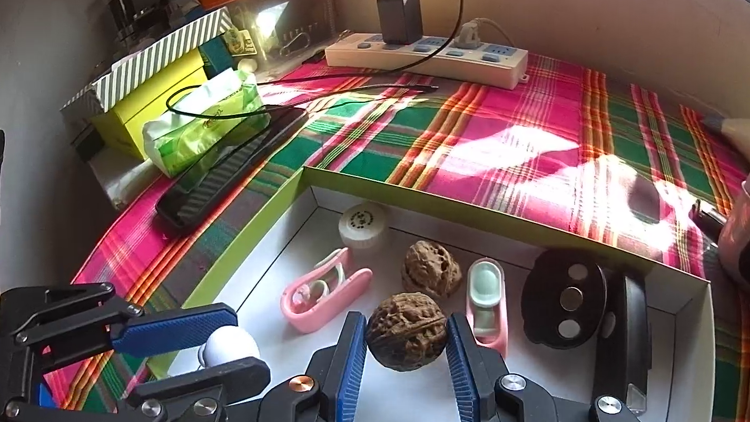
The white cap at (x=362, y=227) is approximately 1.0 inches in width.
